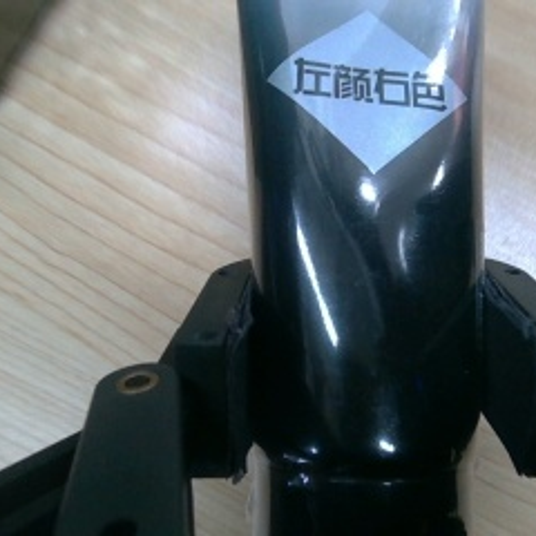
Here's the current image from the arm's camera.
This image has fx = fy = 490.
### need width of the white diamond label
Tell me briefly.
For the white diamond label, the width is 2.2 centimetres.

### Find the distance between the white diamond label and the camera. Tell me briefly.
Seen from the camera, the white diamond label lies at a depth of 7.4 centimetres.

